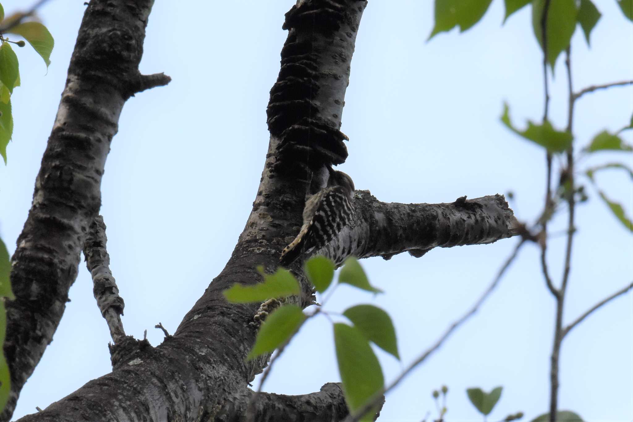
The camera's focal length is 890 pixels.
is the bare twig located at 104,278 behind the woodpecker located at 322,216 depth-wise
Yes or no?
no
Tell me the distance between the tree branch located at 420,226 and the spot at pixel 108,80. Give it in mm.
approx. 546 millimetres
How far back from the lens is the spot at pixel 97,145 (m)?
approx. 0.645 metres
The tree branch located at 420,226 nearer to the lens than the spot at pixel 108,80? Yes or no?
no
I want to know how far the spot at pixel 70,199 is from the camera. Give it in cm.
approx. 63.7 centimetres
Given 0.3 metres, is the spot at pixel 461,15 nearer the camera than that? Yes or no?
no
